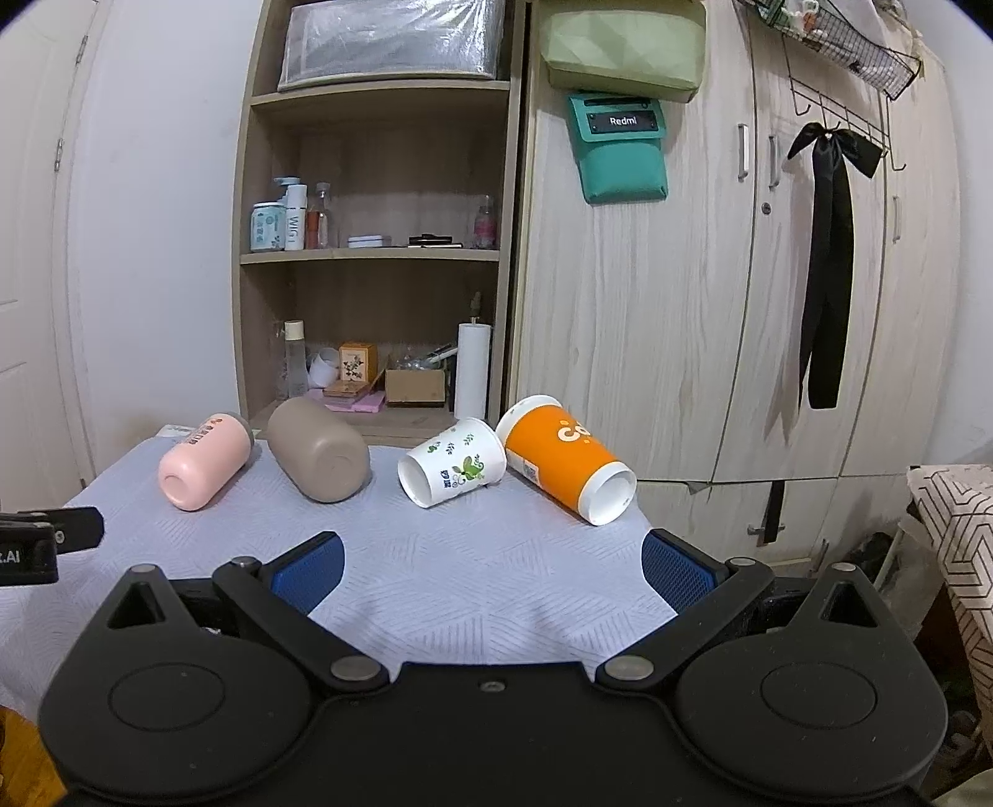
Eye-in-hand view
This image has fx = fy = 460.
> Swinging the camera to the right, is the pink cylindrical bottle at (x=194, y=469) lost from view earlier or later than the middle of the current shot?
Earlier.
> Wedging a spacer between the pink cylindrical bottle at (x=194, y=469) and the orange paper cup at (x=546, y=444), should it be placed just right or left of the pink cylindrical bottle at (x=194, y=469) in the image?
Right.
